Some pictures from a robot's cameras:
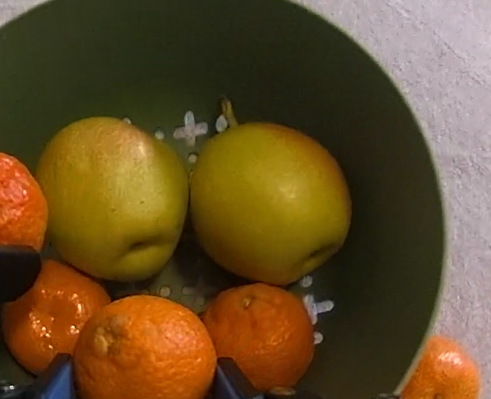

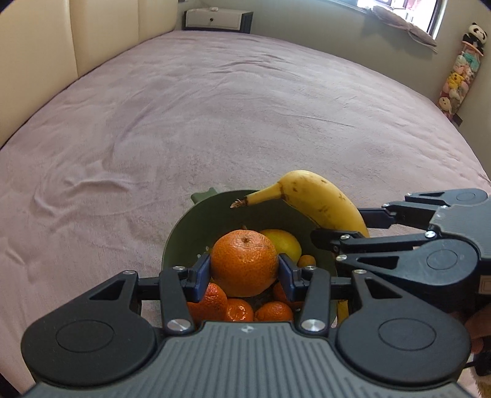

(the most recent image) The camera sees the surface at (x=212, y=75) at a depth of 0.67 m.
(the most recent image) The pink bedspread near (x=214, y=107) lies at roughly 0.54 m from the camera.
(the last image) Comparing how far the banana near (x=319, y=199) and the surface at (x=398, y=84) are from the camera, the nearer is the banana near (x=319, y=199).
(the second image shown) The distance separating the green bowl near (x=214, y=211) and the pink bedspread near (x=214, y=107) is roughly 0.37 m.
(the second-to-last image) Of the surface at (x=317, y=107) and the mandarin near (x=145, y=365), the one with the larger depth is the surface at (x=317, y=107).
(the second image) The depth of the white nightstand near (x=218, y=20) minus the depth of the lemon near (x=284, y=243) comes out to 1.05 m.
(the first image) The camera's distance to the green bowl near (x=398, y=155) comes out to 0.16 m.
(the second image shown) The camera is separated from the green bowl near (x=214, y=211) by 0.28 m.
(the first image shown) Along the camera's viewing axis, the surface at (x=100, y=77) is 0.21 m out.
